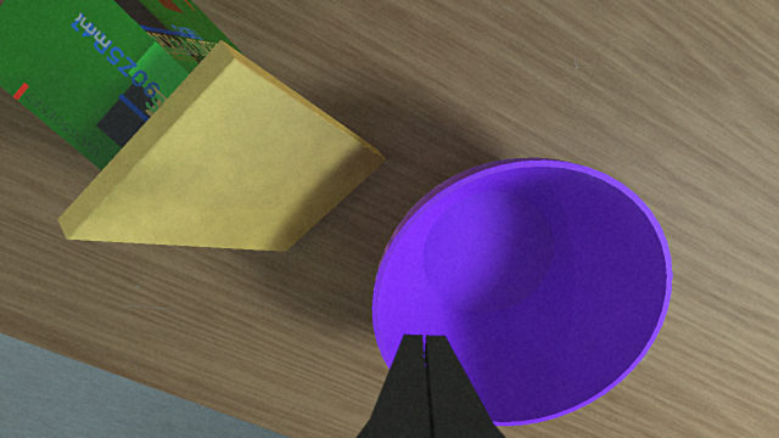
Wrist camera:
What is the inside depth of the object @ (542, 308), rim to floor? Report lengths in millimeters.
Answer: 68
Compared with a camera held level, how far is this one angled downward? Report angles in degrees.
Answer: 70
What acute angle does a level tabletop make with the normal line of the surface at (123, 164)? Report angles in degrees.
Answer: 57
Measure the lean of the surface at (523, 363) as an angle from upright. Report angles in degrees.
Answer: 26
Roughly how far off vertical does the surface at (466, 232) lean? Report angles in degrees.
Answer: 90
